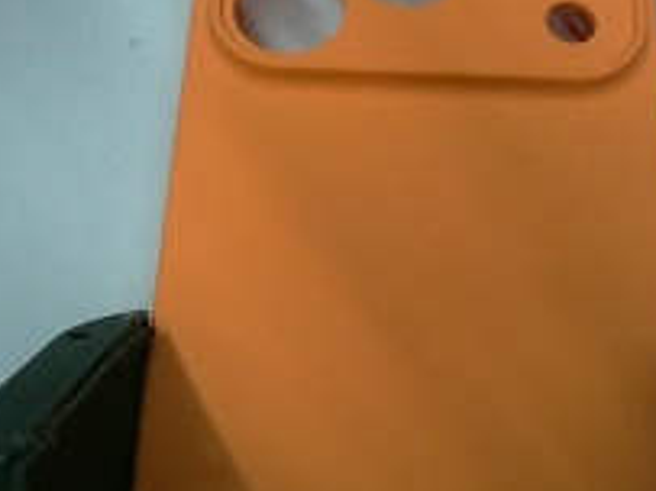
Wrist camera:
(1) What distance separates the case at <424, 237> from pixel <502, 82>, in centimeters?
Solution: 2.5 cm
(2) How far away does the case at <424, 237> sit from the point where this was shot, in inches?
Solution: 3.5 in
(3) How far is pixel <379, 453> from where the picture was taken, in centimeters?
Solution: 7.9 cm
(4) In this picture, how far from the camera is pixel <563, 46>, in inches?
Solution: 3.8 in
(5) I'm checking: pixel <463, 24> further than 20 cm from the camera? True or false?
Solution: false
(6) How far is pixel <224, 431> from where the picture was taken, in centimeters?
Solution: 8.1 cm
